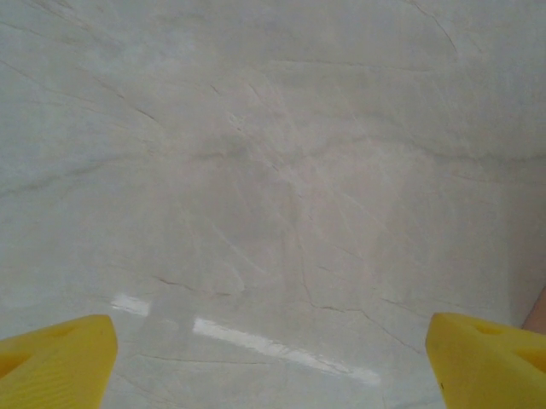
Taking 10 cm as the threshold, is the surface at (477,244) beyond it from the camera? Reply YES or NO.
YES
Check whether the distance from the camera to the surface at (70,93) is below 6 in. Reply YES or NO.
NO
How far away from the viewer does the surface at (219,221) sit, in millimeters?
~213 mm
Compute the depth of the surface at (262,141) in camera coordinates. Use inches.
~8.2 in
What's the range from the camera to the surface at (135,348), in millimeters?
~218 mm
